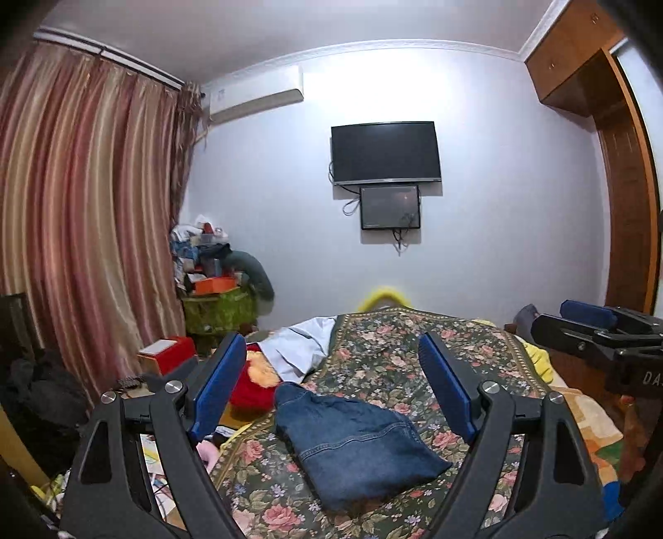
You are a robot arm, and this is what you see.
How far into the scene is the floral woven bedspread at (406, 344), counting from the camera (feet)? A rough figure will do.
3
does the spot at (534, 288) sit closer to the lens than the spot at (208, 92) does
Reply YES or NO.
YES
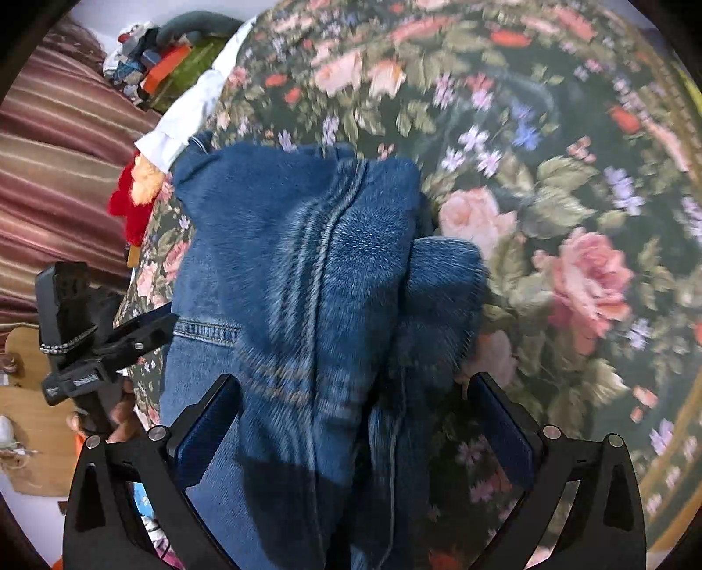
does the spot at (495, 256) sit closer to the lens than the white cloth at (189, 114) does
Reply YES or NO.
YES
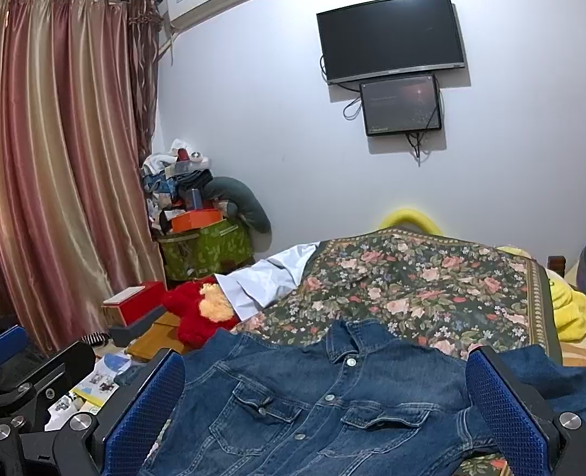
does the spot at (454, 41) sit closer to the lens than the spot at (213, 400) does
Reply YES or NO.
NO
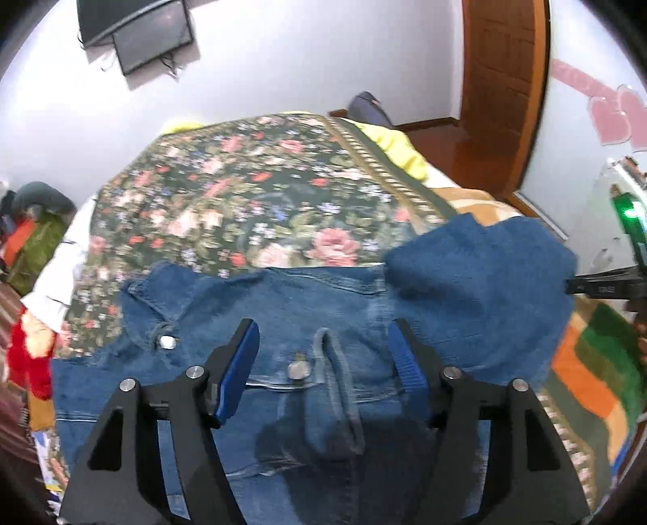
does the spot at (313, 97) sit closer to the lens than the dark flowered bedspread at (227, 194) does
Reply YES or NO.
NO
